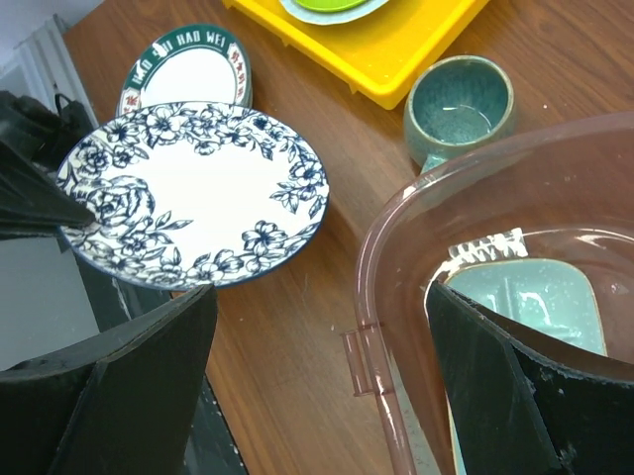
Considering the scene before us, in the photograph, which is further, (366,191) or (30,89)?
(30,89)

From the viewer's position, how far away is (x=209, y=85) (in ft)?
1.664

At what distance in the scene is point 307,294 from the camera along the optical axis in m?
0.443

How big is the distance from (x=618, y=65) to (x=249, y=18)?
0.458 meters

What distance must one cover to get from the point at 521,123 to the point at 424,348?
0.262m

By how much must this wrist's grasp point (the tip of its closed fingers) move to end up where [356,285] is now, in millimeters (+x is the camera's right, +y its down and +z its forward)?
(23, 11, 121)

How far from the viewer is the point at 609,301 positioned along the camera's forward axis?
0.358 meters

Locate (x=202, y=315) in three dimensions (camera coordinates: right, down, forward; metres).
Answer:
(-0.041, 0.024, 0.130)

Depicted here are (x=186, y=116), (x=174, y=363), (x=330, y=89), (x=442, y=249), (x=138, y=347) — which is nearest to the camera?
(x=138, y=347)

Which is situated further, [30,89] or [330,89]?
[30,89]

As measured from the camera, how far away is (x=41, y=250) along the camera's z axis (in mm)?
561

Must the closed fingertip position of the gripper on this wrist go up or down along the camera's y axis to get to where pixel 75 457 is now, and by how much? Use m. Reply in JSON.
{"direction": "down", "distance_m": 0.020}

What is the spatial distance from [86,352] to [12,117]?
0.500m

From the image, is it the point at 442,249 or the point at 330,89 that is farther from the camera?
the point at 330,89

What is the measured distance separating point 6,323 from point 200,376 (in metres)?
0.596

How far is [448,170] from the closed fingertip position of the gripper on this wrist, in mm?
160

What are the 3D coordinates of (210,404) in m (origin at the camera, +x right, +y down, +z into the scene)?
(-0.132, 0.186, 0.447)

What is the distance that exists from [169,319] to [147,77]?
1.743ft

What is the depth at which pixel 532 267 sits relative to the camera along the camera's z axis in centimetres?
36.2

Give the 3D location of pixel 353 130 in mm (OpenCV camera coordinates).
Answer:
(34, -136, 467)

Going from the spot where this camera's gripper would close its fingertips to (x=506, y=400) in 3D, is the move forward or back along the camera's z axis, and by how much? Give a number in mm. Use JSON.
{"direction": "back", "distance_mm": 66}

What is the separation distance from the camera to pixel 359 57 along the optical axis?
48.2cm

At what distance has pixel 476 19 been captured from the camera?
1.482 ft

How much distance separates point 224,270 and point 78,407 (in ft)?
0.722

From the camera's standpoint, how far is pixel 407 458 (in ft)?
0.782

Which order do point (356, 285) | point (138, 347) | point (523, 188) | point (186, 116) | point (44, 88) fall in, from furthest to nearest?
point (44, 88) → point (186, 116) → point (523, 188) → point (356, 285) → point (138, 347)

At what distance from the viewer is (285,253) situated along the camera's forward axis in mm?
293
